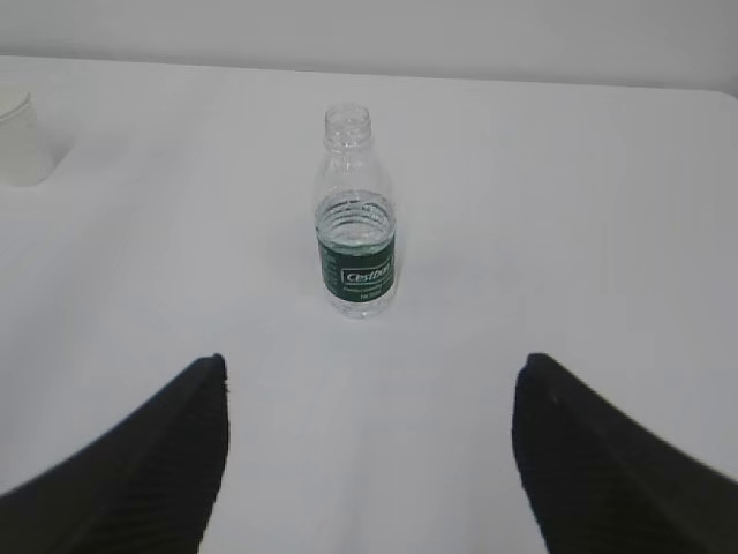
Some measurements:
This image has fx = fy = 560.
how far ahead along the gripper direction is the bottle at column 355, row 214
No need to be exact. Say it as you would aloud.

twenty-seven centimetres

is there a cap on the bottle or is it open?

The bottle is open, with no cap on it.

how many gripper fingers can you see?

There are two gripper fingers visible.

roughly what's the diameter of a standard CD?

About 12 cm

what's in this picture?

A clear plastic bottle with a green label stands on a white table, with a white round object at the left edge and two dark gripper fingers in the foreground.

